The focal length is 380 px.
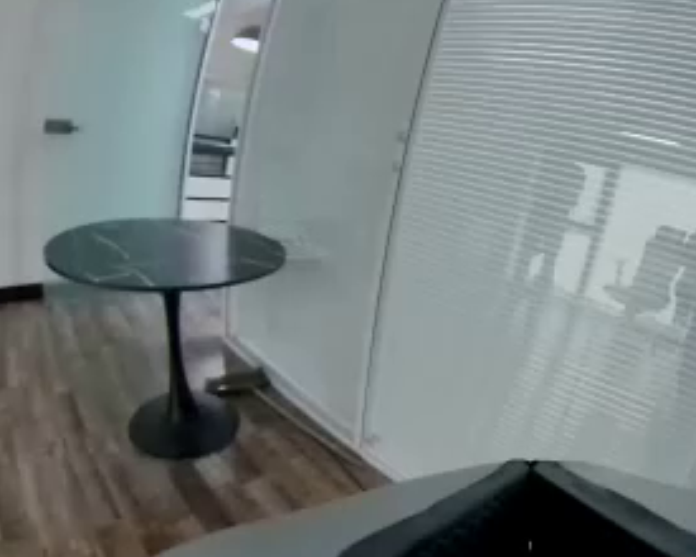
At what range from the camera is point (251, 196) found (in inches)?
75.04

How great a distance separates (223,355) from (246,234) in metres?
0.764

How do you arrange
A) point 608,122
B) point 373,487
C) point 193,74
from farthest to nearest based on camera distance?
point 193,74 > point 373,487 > point 608,122

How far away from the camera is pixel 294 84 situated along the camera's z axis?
5.326ft

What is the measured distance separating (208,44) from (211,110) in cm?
57.4

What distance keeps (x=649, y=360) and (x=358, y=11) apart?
5.037ft

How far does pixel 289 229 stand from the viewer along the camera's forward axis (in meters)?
1.688

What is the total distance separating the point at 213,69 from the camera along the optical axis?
2742 mm

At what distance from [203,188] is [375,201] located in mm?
2113

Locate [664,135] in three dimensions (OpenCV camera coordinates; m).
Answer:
(0.679, -0.344, 0.626)

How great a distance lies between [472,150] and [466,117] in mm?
102

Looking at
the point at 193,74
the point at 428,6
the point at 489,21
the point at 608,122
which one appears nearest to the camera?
the point at 608,122

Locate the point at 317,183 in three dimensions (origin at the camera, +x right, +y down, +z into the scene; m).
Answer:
(-0.125, -0.358, 1.527)

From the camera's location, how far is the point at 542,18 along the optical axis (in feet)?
2.690

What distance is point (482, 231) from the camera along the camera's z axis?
3.364ft

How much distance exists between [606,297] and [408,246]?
638 mm

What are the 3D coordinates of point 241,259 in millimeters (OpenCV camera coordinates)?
(-343, -60, 1330)

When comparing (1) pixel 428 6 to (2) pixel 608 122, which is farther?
(1) pixel 428 6

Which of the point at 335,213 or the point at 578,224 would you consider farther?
the point at 335,213

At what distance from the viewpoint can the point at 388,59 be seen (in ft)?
4.012

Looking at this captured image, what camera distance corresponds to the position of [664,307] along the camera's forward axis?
66.4 centimetres

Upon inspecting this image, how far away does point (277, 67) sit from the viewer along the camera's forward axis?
5.658 ft

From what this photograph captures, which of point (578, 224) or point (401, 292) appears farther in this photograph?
point (401, 292)
